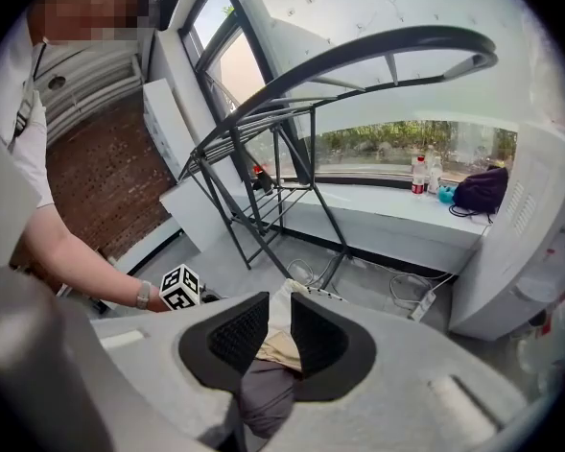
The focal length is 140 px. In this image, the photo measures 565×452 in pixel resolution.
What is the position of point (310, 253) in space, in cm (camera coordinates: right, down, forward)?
(20.8, 20.9, 107.2)

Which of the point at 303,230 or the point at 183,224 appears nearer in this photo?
the point at 303,230

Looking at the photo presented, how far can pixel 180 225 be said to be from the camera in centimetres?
137.6

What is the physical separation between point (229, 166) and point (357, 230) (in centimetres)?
153.2

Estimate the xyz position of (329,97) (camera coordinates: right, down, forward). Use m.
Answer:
(0.171, -0.452, 0.400)

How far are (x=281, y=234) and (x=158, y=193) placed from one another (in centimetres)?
213.6

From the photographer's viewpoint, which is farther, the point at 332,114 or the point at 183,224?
the point at 183,224

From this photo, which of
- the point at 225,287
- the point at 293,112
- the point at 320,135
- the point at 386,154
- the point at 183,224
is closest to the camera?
the point at 293,112

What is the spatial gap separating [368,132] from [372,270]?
828mm

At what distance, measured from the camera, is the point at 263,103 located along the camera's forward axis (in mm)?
170

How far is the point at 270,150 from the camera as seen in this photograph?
130.7 cm

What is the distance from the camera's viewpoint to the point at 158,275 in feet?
4.931

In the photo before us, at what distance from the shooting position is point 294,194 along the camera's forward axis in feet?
3.392

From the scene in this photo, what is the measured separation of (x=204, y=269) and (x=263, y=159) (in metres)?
1.299

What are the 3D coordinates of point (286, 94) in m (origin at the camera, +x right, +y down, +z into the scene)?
(0.035, -0.909, 0.797)

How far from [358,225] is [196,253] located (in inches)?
68.46

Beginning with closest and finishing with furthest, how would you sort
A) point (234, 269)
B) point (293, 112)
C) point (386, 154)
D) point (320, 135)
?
point (293, 112), point (386, 154), point (320, 135), point (234, 269)

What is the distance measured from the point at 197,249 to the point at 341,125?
6.388ft

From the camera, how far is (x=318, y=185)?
1.051 m

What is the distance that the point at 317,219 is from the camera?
922 millimetres

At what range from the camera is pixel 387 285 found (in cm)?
69.5

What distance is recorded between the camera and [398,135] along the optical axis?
60.9 cm

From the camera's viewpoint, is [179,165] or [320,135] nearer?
[320,135]
